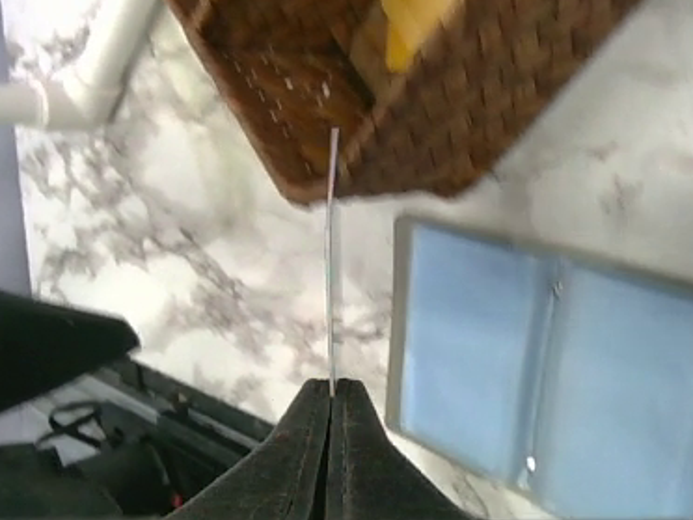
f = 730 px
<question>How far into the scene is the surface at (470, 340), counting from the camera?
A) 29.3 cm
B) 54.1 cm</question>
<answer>A</answer>
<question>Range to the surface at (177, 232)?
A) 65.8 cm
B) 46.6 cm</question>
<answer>B</answer>
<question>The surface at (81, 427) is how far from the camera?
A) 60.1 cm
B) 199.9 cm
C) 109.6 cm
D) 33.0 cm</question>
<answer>A</answer>
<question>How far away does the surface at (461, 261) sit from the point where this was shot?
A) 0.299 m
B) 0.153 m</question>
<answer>A</answer>
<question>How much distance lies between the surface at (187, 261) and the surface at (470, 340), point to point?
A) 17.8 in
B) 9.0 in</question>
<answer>B</answer>
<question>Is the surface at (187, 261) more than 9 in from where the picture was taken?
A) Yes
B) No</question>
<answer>A</answer>
